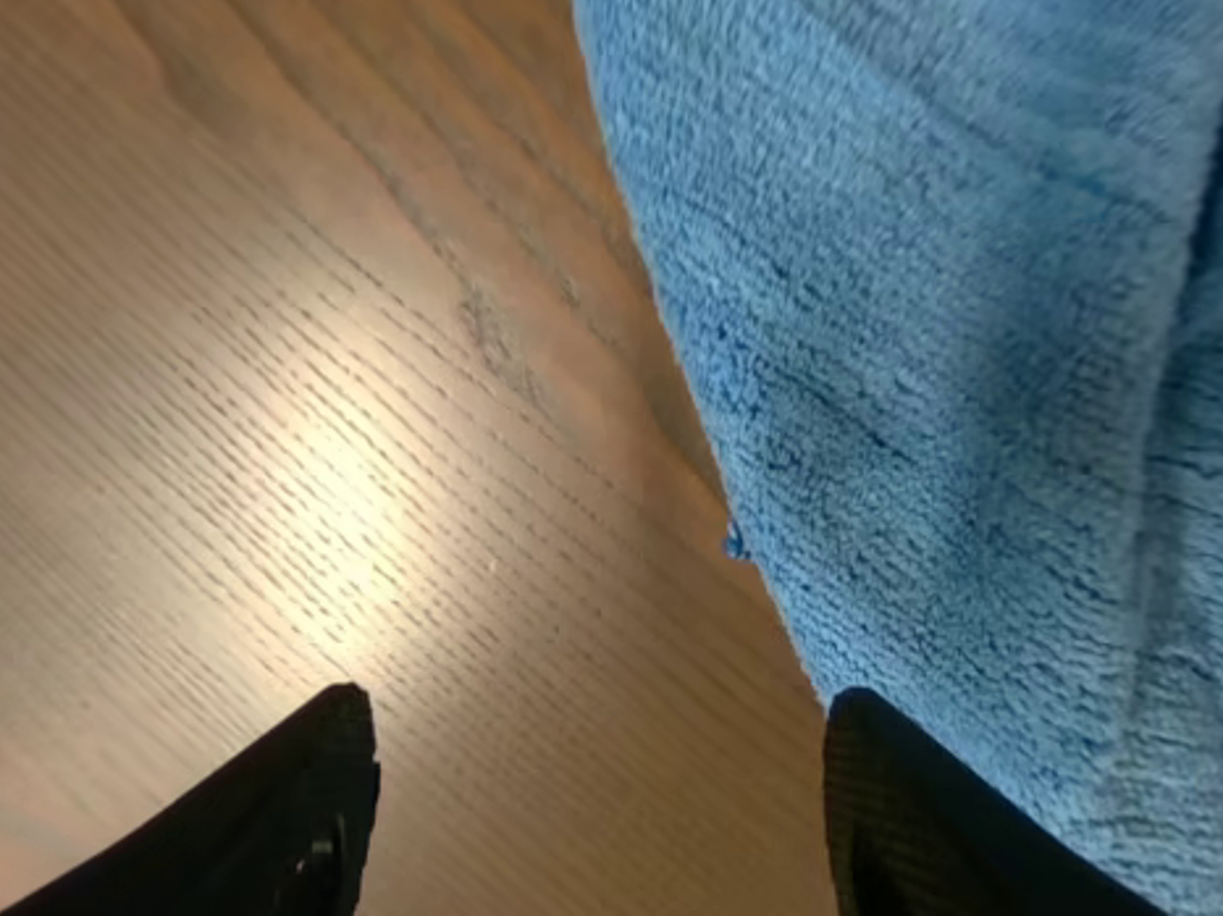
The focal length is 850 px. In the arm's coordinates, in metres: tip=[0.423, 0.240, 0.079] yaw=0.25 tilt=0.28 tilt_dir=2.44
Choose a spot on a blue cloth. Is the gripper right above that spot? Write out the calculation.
Blue cloth: at (1035, 198)
Spot straight below the gripper: (666, 521)
Gap right in the image ≈ 0.066 m
Gap up in the image ≈ 0.066 m
Image right, in the arm's axes = (cos(yaw), sin(yaw)) = (cos(0.25), sin(0.25)) = (0.969, 0.247)
Image up, in the arm's axes = (-sin(yaw), cos(yaw)) = (-0.247, 0.969)
Move = gap right × image right + gap up × image up = 0.066 × (0.969, 0.247) + 0.066 × (-0.247, 0.969) = (0.048, 0.080) m
Target = tip + move = (0.423, 0.240) + (0.048, 0.080) = (0.471, 0.320) m
Distance to move = √(0.048² + 0.080²) = 0.093 m
Lined up (within 0.02 m)? 0.093 ≥ 0.02, so no
